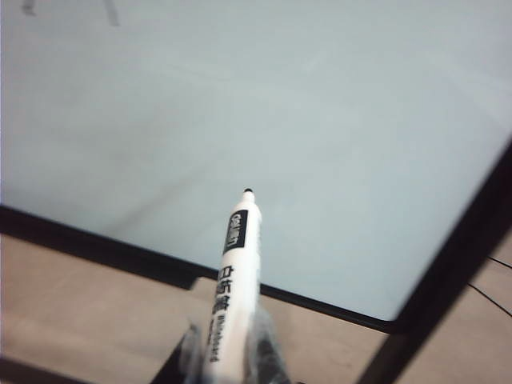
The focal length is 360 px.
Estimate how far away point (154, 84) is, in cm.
30.4
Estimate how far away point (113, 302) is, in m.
1.155
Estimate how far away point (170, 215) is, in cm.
36.6
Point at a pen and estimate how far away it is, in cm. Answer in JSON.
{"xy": [234, 280], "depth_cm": 11.4}
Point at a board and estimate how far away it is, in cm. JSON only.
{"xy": [280, 120], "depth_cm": 29.7}
